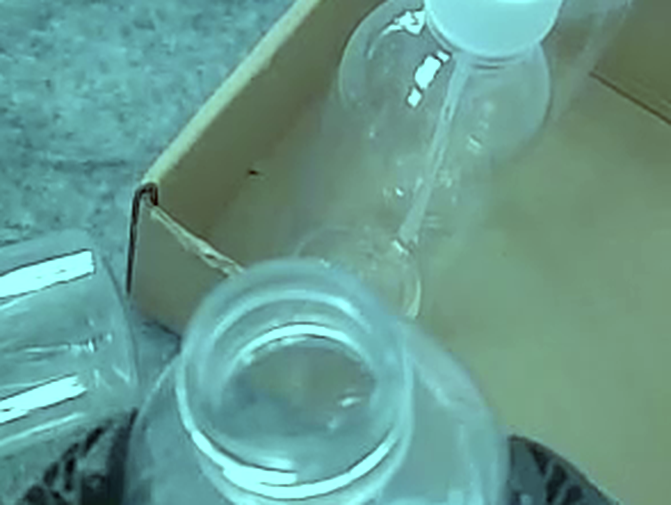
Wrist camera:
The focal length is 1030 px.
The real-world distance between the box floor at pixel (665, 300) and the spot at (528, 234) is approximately 0.04 m.
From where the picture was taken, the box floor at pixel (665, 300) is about 0.30 m away.
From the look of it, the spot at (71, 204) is 0.27 m from the camera.
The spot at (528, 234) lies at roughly 0.30 m from the camera.
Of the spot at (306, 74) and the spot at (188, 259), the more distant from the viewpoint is the spot at (306, 74).
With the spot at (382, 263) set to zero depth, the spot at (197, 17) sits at 0.04 m.
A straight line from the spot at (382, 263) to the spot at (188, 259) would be 0.06 m long.
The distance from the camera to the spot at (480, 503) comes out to 0.11 m.
